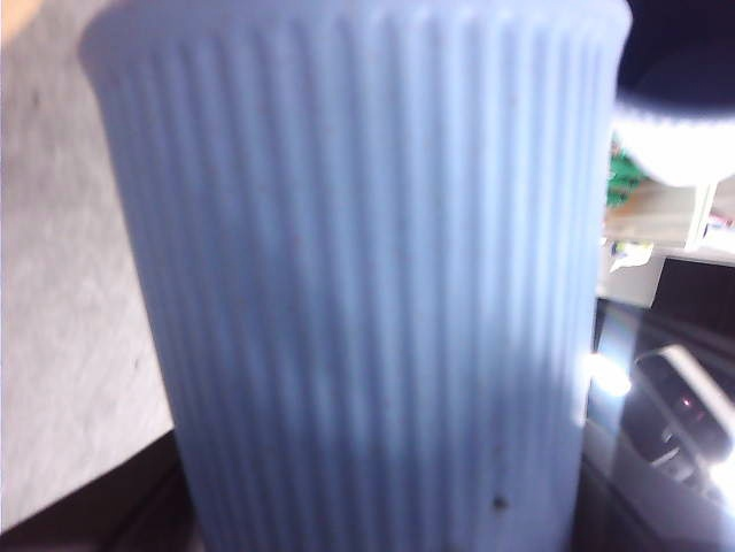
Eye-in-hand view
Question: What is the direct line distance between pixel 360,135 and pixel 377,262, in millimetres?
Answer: Straight line: 13 millimetres.

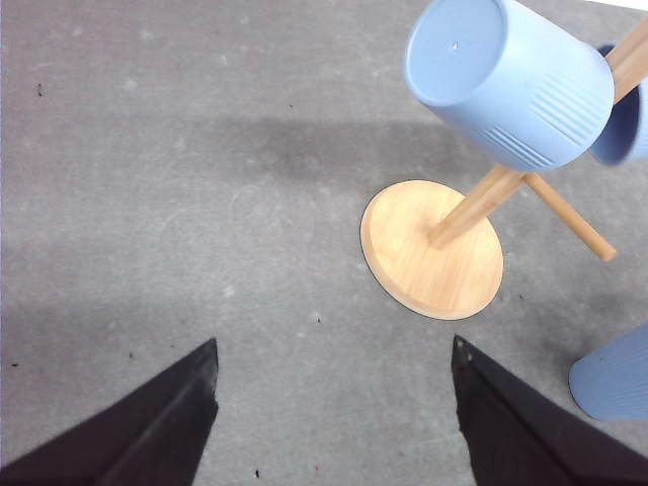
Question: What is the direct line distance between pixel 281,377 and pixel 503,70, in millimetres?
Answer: Straight line: 272 millimetres.

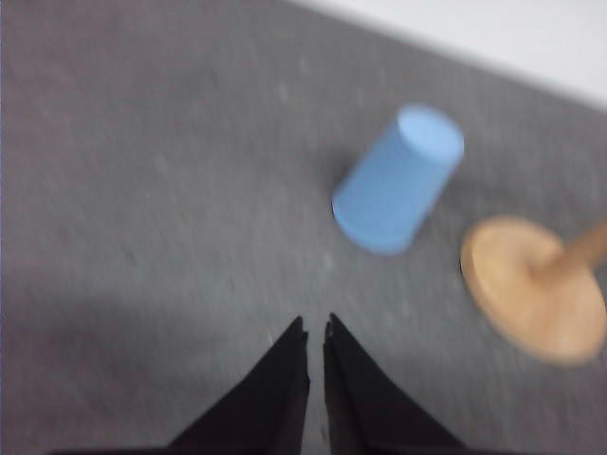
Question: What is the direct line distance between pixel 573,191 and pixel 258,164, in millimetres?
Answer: Straight line: 416 millimetres.

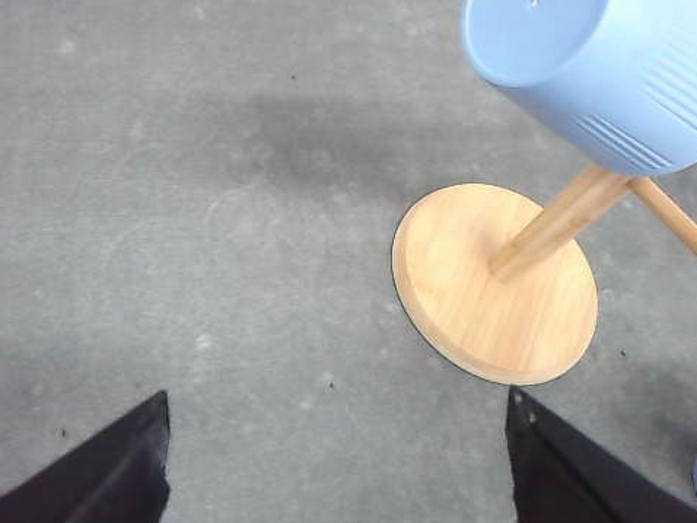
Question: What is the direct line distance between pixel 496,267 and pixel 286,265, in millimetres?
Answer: Straight line: 143 millimetres.

